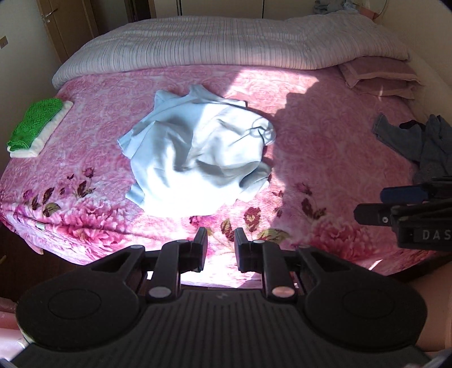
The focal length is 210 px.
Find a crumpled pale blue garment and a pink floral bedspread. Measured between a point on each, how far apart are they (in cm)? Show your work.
Crumpled pale blue garment: pixel (197, 153), depth: about 52.3 cm
Pink floral bedspread: pixel (324, 147), depth: about 59.7 cm
Gap in the image plane: about 38.0 cm
Depth gap = 59.7 - 52.3 = 7.4 cm
Straight-line distance = sqrt(gap in the image plane^2 + depth gap^2) = sqrt(38.0^2 + 7.4^2) = 38.7 cm
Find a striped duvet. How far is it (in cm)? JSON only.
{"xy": [226, 47], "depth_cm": 77.5}
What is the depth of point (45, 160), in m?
0.58
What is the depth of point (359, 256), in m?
0.42
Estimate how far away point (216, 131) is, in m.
0.55
